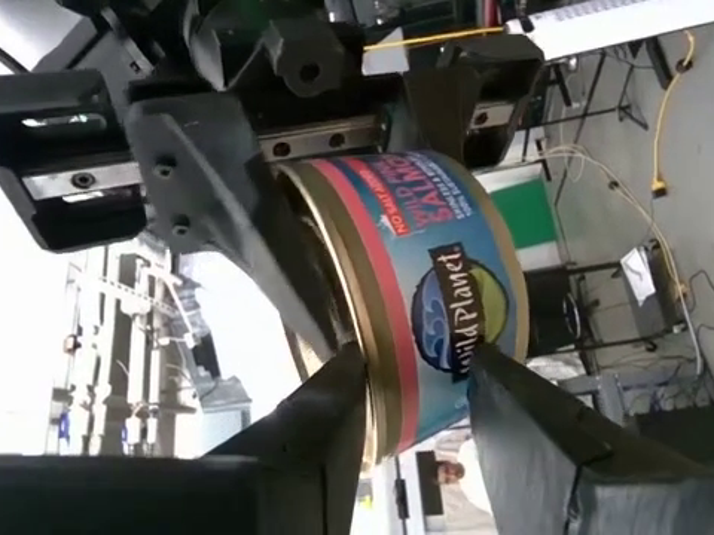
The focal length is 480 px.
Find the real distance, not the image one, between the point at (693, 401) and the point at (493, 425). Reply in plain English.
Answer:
The distance from the point at (693, 401) to the point at (493, 425) is 2.96 metres.
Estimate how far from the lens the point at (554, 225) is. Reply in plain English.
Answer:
The point at (554, 225) sits 4.31 metres from the camera.
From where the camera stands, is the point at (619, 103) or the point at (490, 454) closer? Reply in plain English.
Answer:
In the depth comparison of the point at (619, 103) and the point at (490, 454), the closer one is the point at (490, 454).
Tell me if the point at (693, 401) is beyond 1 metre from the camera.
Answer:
Yes.
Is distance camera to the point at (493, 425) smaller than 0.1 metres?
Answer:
Yes.
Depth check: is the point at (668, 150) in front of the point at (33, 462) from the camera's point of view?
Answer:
No.
